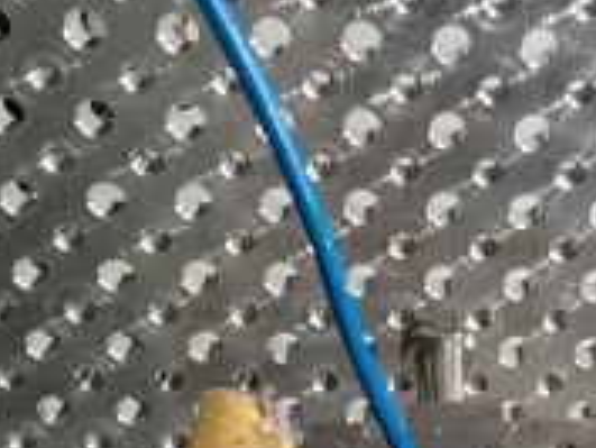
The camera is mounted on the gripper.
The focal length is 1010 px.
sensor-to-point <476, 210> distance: 9.5 inches.
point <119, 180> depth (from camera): 9.8 inches.
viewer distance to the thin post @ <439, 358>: 9.8 inches.
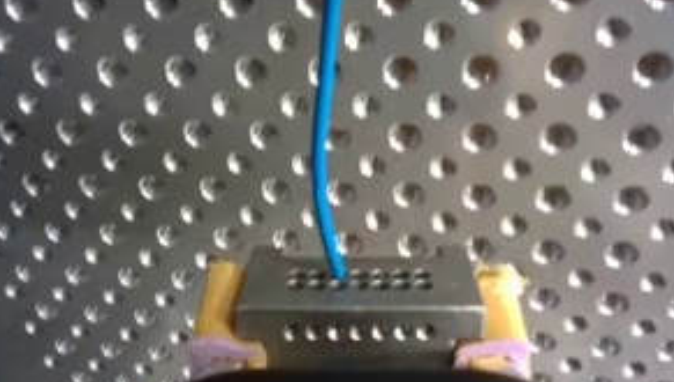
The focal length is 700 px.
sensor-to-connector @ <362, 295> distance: 4.5 inches.
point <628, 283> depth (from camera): 8.1 inches.
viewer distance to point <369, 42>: 6.9 inches.
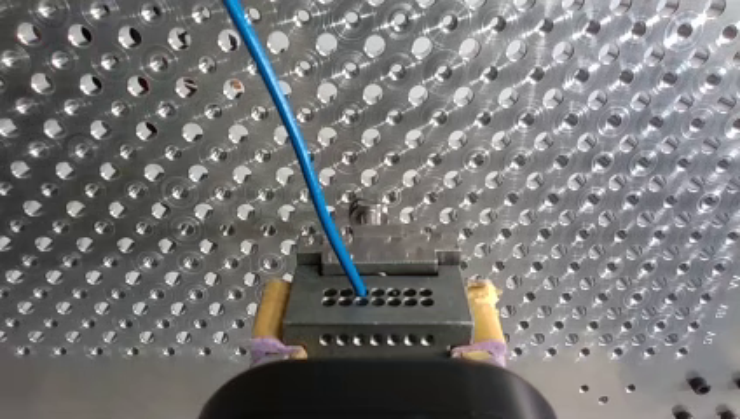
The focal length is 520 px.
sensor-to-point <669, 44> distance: 8.8 inches.
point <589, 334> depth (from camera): 12.0 inches.
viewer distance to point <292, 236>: 10.4 inches.
